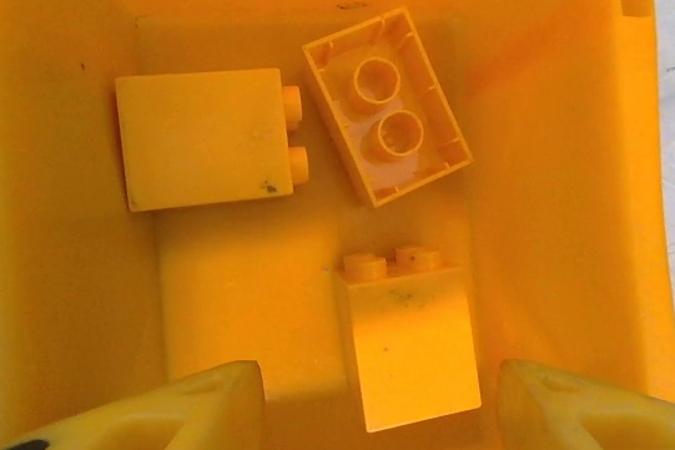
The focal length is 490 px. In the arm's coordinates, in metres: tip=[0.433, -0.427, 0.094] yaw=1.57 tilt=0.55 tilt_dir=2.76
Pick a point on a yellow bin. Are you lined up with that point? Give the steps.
Yellow bin: pixel (583, 151)
Going straight down, the gripper lands at: (350, 345)
Offset right in the image ≈ 0.049 m
Offset up in the image ≈ 0.047 m
Image right, in the arm's axes = (cos(yaw), sin(yaw)) = (cos(1.57), sin(1.57)) = (0.001, 1.000)
Image up, in the arm's axes = (-sin(yaw), cos(yaw)) = (-1.000, 0.001)
Move = offset right · image right + offset up · image up = 0.049 · (0.001, 1.000) + 0.047 · (-1.000, 0.001) = (-0.047, 0.049) m
New position = tip + move = (0.433, -0.427) + (-0.047, 0.049) = (0.386, -0.378) m
Distance to move = √((-0.047)² + 0.049²) = 0.068 m
Lined up (within 0.02 m)? 0.068 ≥ 0.02, so no
